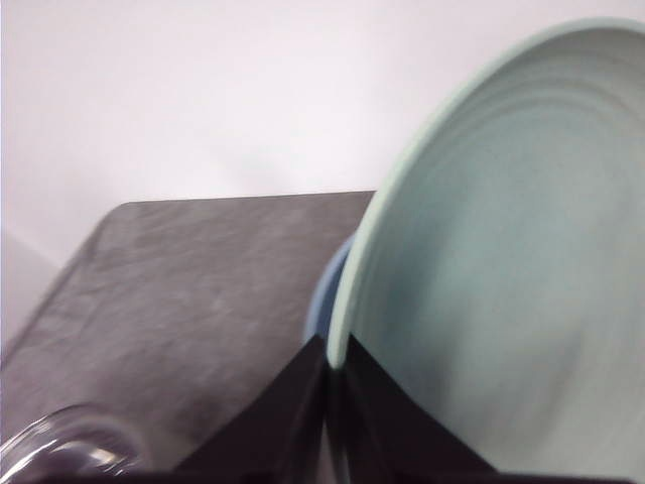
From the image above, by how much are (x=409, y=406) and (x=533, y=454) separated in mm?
115

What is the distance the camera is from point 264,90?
1.838 ft

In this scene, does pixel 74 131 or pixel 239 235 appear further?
pixel 74 131

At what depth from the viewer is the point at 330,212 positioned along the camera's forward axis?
0.649 meters

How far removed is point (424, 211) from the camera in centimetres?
13.8

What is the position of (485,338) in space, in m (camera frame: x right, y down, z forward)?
(0.055, 0.035, 0.163)

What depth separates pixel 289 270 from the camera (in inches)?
23.93

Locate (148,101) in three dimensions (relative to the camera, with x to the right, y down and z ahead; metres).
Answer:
(-0.261, -0.199, 0.654)

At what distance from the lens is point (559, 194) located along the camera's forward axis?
0.533ft

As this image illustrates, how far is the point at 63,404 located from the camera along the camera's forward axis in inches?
24.86

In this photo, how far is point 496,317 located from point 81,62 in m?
0.676

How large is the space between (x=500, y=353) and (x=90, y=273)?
0.829 meters

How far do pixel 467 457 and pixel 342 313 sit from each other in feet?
0.151

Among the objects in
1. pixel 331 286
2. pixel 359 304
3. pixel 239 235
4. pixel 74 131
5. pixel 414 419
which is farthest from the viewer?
pixel 74 131

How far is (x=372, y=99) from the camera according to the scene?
51.6cm

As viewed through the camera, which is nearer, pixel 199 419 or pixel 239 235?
pixel 199 419

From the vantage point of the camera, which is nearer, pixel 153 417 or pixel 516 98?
pixel 516 98

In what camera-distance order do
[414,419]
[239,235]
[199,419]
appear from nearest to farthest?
1. [414,419]
2. [199,419]
3. [239,235]

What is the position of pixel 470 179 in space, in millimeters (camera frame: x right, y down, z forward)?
(44, -19, 144)

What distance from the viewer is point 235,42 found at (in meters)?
0.516

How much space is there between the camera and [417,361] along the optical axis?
0.489 ft

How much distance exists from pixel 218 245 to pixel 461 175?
613 millimetres

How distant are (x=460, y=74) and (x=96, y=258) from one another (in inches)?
28.37
